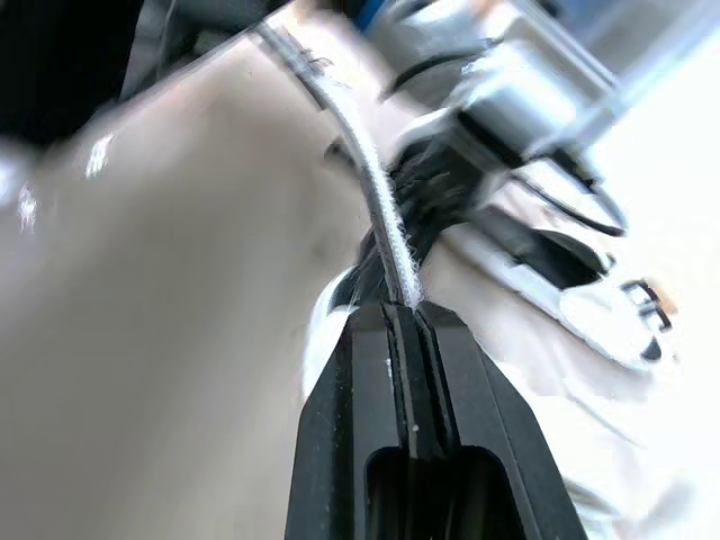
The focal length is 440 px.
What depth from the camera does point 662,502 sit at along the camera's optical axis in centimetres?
29.4

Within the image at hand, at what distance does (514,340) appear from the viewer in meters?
0.32

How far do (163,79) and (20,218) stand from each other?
6.21 inches

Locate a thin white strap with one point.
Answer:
[377,197]

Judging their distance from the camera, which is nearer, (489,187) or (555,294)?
(489,187)

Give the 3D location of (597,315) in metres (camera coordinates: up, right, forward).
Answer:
(-0.035, 0.191, 0.350)

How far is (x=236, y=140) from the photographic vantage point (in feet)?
0.93

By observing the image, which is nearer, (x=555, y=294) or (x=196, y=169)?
(x=196, y=169)

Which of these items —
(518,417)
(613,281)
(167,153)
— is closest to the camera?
(518,417)

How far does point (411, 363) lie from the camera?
0.07 metres

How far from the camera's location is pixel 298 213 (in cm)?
26.9

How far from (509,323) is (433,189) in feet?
0.51

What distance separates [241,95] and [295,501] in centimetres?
32.6

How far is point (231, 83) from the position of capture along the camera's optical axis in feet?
1.07

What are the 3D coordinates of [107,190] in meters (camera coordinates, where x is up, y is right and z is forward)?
(0.037, -0.115, 0.196)

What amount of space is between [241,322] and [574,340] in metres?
0.29

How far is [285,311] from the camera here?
0.686 feet

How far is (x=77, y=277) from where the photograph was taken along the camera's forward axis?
0.527 feet
